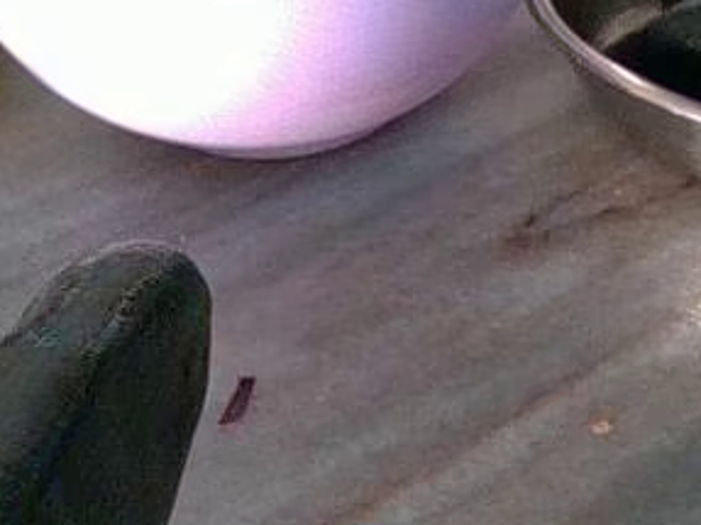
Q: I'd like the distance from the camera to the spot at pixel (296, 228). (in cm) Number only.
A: 21.4
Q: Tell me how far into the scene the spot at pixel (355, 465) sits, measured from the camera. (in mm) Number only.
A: 162
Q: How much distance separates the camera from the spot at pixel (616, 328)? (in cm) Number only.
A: 18.1
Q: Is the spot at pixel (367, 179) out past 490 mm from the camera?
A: No
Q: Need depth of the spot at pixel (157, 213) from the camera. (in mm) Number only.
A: 222
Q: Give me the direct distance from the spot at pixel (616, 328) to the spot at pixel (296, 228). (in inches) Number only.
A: 2.8
